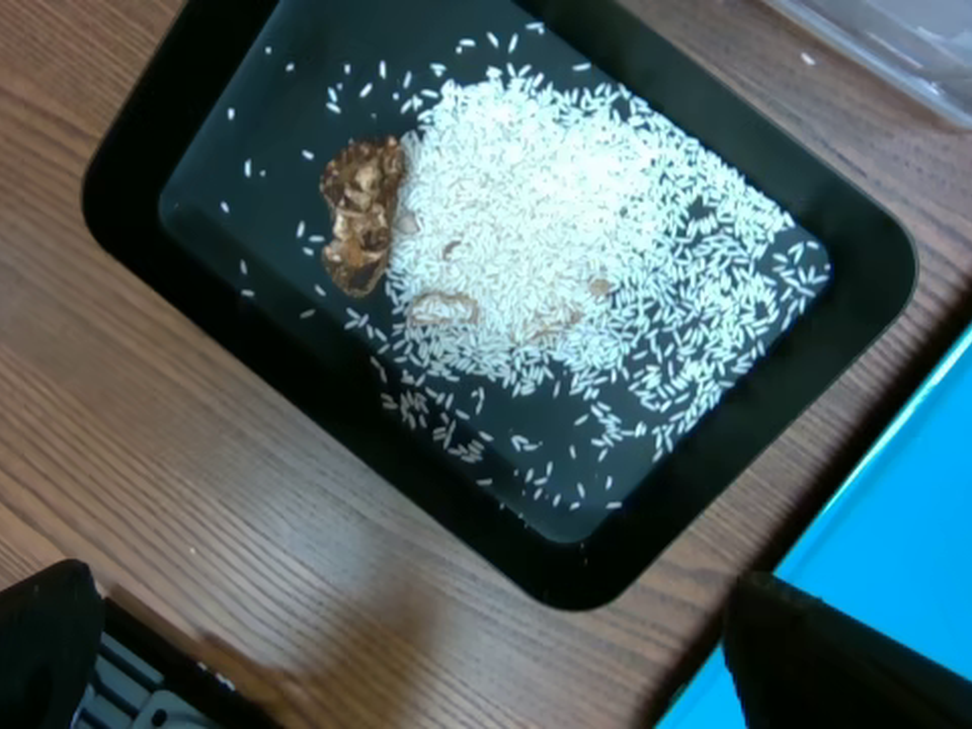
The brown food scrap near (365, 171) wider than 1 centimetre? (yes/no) yes
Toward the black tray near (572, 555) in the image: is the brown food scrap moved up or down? down
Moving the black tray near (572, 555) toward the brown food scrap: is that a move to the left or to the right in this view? left
